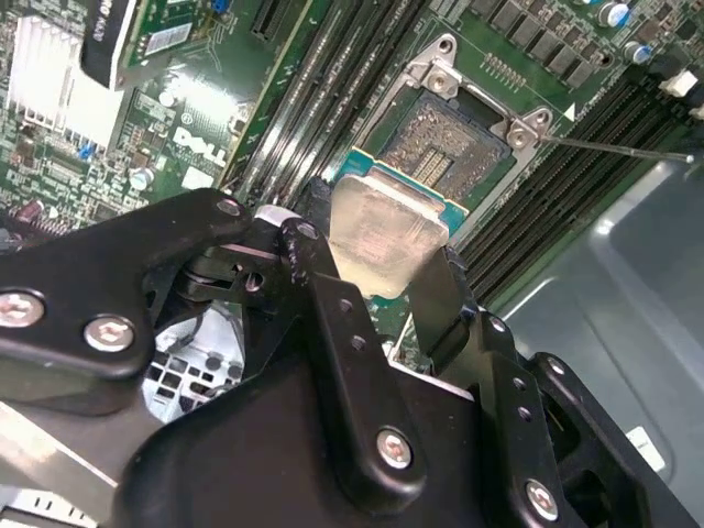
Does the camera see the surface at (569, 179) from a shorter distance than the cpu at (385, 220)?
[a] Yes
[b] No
[b]
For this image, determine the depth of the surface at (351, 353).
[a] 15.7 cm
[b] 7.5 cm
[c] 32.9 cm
[b]
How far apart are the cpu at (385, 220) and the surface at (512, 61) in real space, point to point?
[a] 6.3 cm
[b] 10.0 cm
[b]
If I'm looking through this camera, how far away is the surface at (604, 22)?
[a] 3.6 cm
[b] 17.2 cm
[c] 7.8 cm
[b]
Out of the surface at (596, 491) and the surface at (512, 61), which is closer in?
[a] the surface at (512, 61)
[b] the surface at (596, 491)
[b]
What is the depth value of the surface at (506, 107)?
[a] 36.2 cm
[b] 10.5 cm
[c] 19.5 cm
[c]
